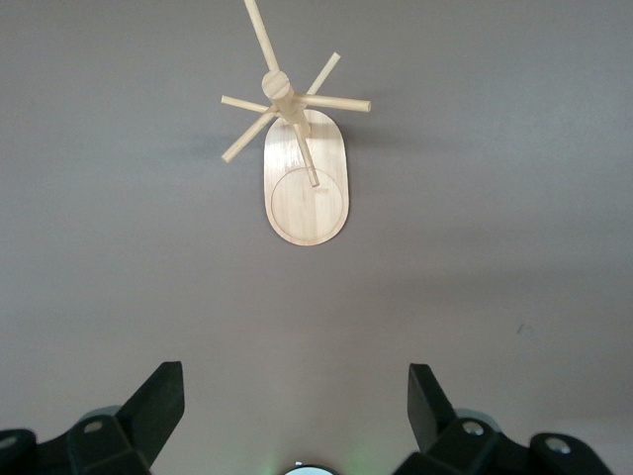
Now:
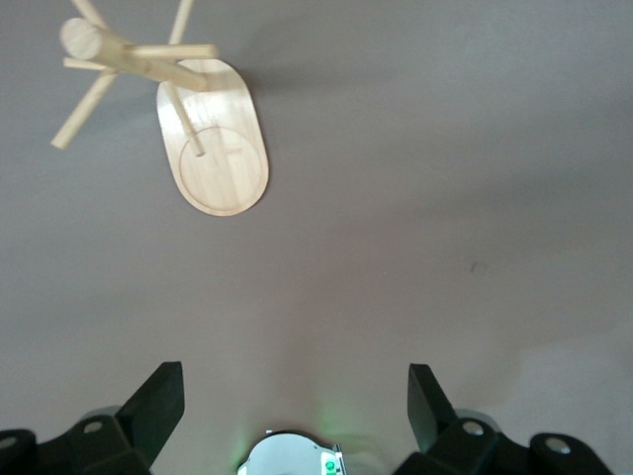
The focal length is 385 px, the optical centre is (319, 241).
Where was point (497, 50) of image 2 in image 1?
[562, 140]
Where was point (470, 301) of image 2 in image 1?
[513, 362]
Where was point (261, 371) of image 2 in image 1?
[303, 399]
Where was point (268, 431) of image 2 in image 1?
[298, 463]
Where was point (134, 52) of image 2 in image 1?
[302, 99]
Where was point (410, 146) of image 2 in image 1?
[476, 210]
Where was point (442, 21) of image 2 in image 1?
[516, 109]
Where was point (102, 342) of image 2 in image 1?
[162, 345]
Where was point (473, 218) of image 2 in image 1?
[524, 282]
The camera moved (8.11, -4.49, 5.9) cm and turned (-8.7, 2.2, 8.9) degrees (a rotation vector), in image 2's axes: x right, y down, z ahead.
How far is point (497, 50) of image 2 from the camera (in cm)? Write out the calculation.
Match in image 1: (562, 140)
Lens distortion: small
Corrected for the turn = (562, 140) rotated by (8.7, -2.2, -8.9) degrees = (532, 40)
Disparity in x = 532 − 497 = 35 px
Pixels from centre = 532 − 319 = 213 px
Depth = (focal length × move right − pixels from centre × move ahead) / disparity = (385 × 8.11 − 213 × 5.9) / 35 = (3122.35 − 1256.7) / 35 = 1865.65 / 35 = 53.3 cm
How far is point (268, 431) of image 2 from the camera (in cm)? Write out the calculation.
Match in image 1: (298, 463)
Lens distortion: small
Corrected for the turn = (298, 463) rotated by (8.7, -2.2, -8.9) degrees = (313, 393)
Disparity in x = 313 − 268 = 45 px
Pixels from centre = 313 − 319 = -6 px
Depth = (focal length × move right − pixels from centre × move ahead) / disparity = (385 × 8.11 − (-6) × 5.9) / 45 = (3122.35 − (-35.4)) / 45 = 3157.75 / 45 = 70.2 cm
